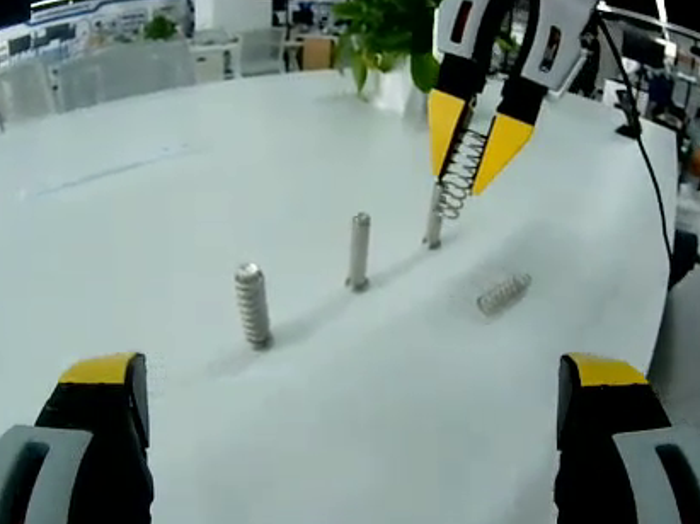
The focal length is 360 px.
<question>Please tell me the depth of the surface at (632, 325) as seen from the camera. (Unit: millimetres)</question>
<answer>about 224 millimetres</answer>
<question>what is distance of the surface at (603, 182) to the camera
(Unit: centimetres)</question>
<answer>about 46.2 centimetres</answer>
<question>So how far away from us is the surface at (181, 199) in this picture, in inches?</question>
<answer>about 13.9 inches</answer>
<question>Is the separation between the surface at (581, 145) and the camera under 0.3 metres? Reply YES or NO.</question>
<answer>NO</answer>
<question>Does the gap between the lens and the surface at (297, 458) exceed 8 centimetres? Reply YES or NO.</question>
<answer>YES</answer>
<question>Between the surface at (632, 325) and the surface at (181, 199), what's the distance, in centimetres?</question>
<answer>about 44.7 centimetres</answer>
